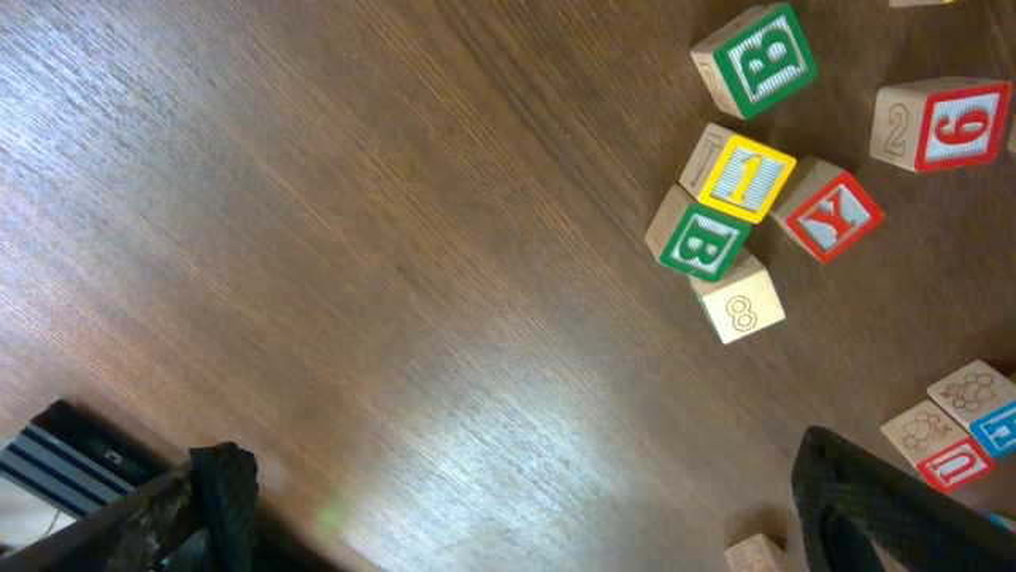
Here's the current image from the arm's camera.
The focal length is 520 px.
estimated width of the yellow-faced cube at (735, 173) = 4 centimeters
